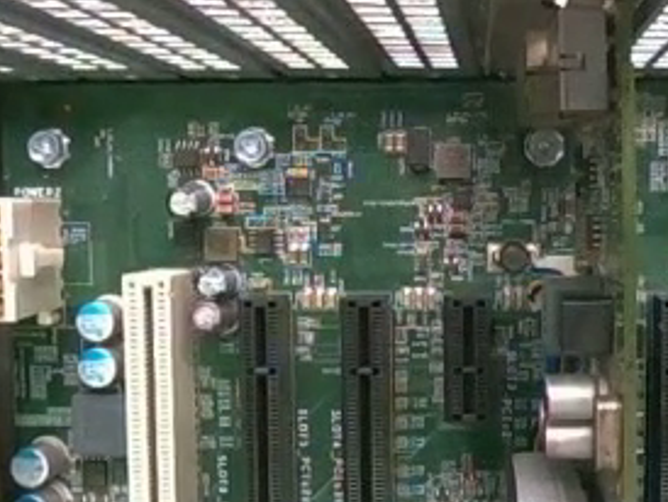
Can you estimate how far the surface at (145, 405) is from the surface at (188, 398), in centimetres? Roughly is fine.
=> 1
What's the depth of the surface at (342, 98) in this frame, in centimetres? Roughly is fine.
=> 20
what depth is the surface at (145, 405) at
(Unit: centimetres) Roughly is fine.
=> 19
